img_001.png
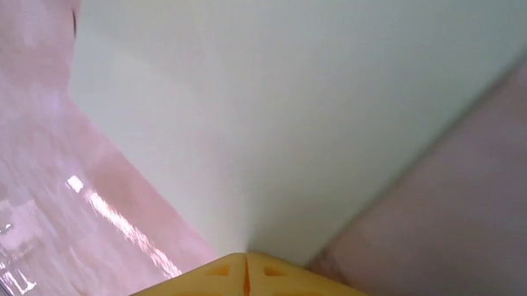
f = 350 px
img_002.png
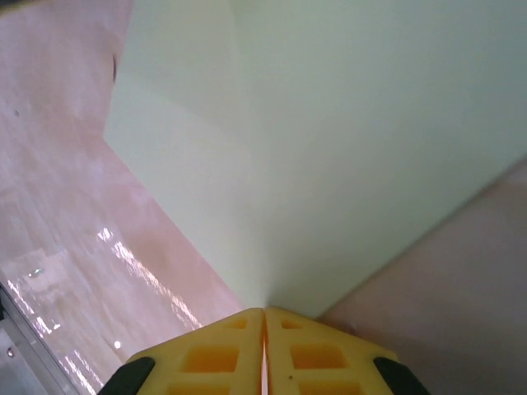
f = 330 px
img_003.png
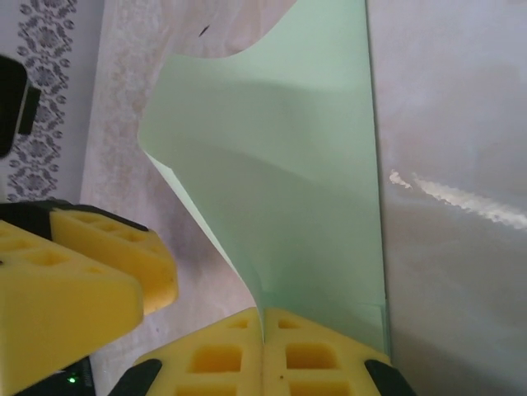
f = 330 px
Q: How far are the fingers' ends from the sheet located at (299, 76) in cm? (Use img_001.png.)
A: 5.5 cm
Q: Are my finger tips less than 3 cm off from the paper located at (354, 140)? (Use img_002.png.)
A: no
